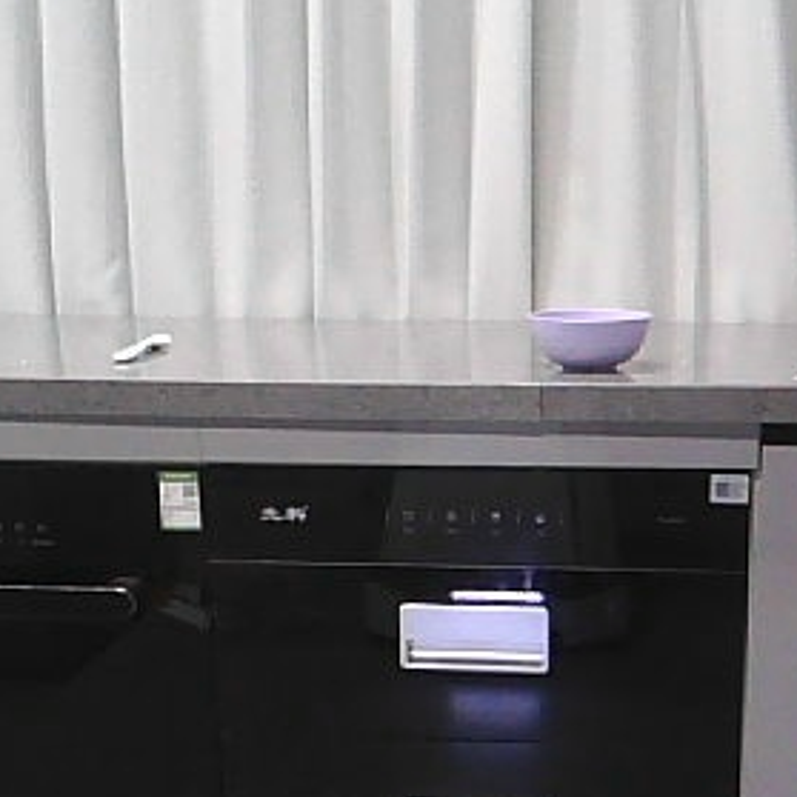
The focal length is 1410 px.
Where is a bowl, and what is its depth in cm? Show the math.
Position in the image: (589, 341)
Edges: (538, 339), (644, 339)
Span in the image = 644 − 538 = 106 px
Real span ≈ 11.2 cm
Depth = focal length × real span / span in the image = 1410 × 11.2 / 106 = 149.0 cm
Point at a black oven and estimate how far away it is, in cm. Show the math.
Position in the image: (469, 649)
Edges: (221, 714), (737, 732)
Span in the image = √((737 − 221)² + (732 − 714)²) = 516 px
Real span ≈ 57.8 cm
Depth = focal length × real span / span in the image = 1410 × 57.8 / 516 = 157.9 cm
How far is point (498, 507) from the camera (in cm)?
150.2
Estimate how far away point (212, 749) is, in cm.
161.4
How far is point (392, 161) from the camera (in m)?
2.037
